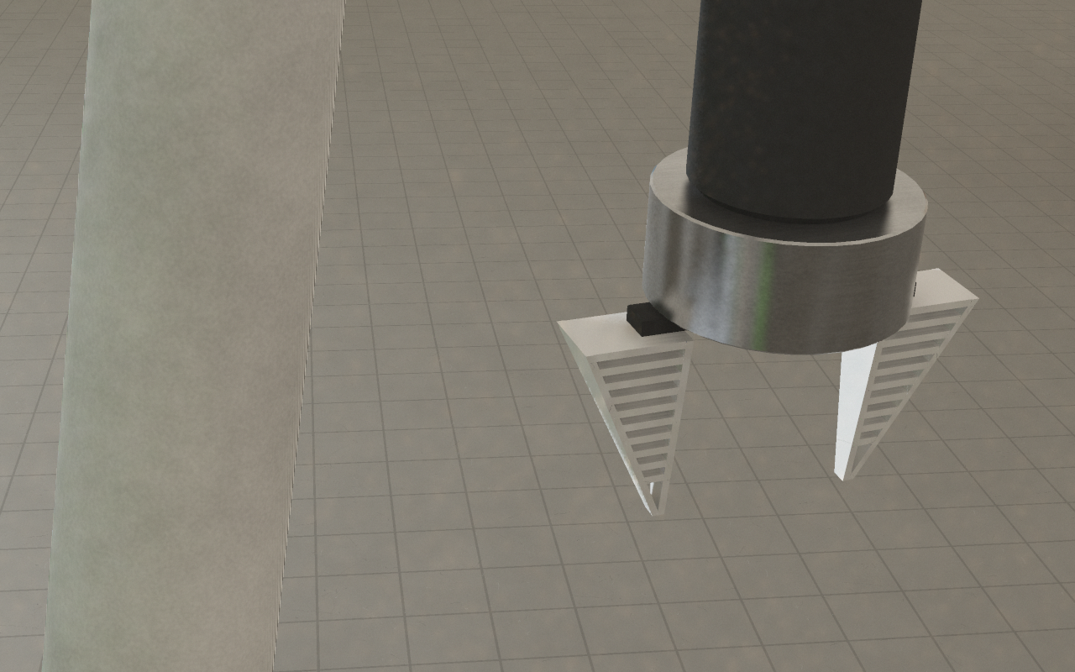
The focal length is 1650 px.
less depth (pixel (260, 12) vs pixel (425, 41)): pixel (260, 12)
3D dist pixel (260, 12) to pixel (727, 104): 21 centimeters
pixel (782, 312) vs pixel (969, 350) closest: pixel (782, 312)
